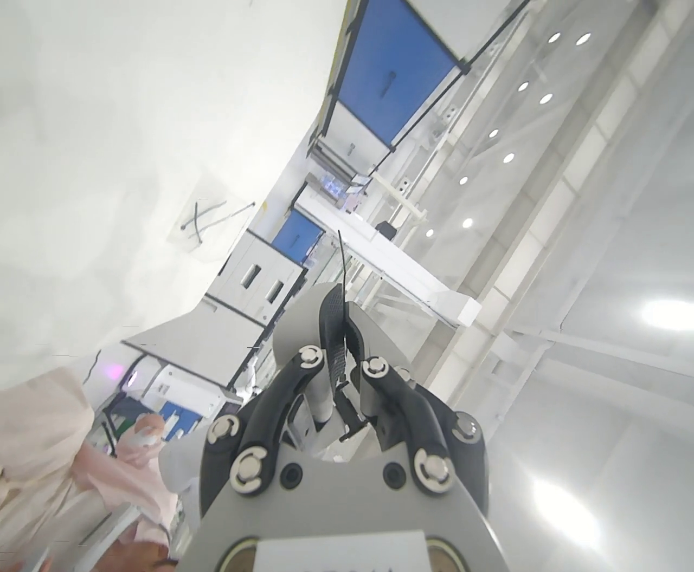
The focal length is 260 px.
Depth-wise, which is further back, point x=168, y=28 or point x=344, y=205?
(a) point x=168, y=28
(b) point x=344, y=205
b
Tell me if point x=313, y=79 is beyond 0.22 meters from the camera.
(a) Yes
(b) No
a
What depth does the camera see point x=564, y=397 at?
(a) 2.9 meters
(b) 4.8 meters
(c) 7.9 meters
a
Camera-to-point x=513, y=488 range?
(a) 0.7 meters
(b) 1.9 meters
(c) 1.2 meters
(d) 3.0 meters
d
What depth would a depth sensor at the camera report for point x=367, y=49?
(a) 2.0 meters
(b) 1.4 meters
a
